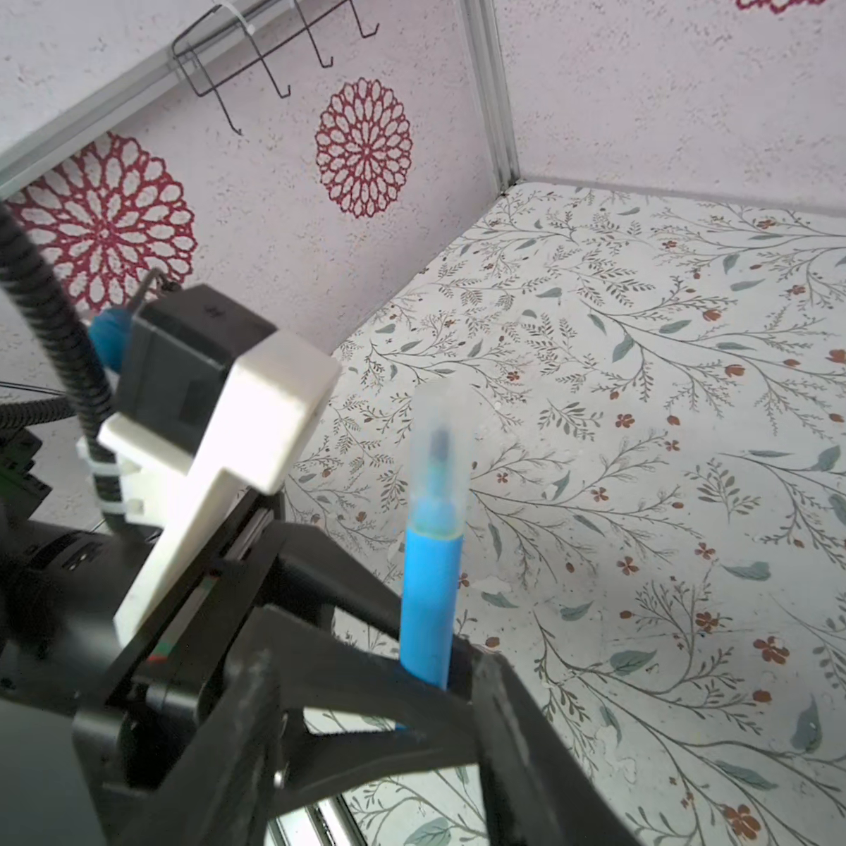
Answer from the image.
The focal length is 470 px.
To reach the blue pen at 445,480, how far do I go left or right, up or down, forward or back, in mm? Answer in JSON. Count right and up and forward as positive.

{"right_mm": 18, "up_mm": 23, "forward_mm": 32}

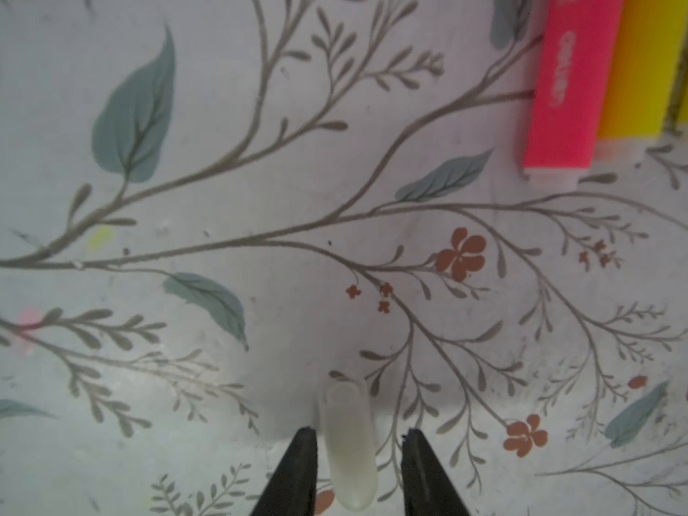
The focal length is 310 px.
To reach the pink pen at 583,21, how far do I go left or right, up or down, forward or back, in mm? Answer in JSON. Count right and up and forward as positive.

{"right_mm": 53, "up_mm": 103, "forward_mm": 27}

